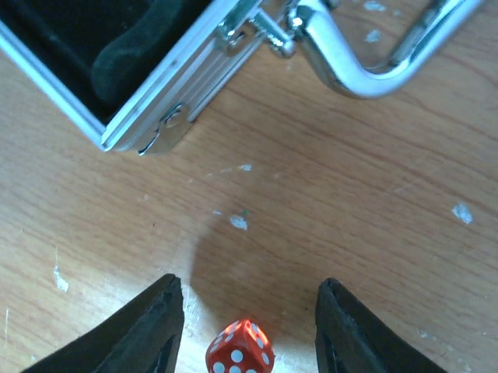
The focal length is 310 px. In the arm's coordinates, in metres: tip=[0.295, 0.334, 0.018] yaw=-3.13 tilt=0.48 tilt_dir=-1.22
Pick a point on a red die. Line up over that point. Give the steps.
Red die: at (239, 346)
Going straight down, the gripper lands at: (256, 282)
Offset right in the image ≈ -0.002 m
Offset up in the image ≈ -0.014 m
Image right, in the arm's axes = (cos(yaw), sin(yaw)) = (cos(-3.13), sin(-3.13)) = (-1.000, -0.012)
Image up, in the arm's axes = (-sin(yaw), cos(yaw)) = (0.012, -1.000)
Move = offset right * image right + offset up * image up = -0.002 * (-1.000, -0.012) + (-0.014) * (0.012, -1.000) = (0.002, 0.014) m
Target = tip + move = (0.295, 0.334) + (0.002, 0.014) = (0.297, 0.348) m
Length of the move = sqrt(0.002^2 + 0.014^2) = 0.014 m
Lined up already (within 0.02 m)? 0.014 < 0.02, so yes
